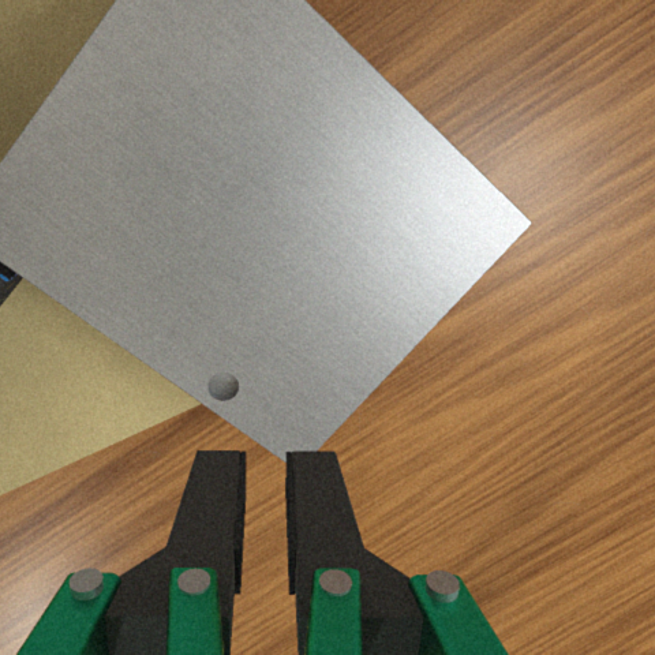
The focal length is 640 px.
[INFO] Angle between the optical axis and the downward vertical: 22°
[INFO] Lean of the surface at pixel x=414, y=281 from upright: 90°
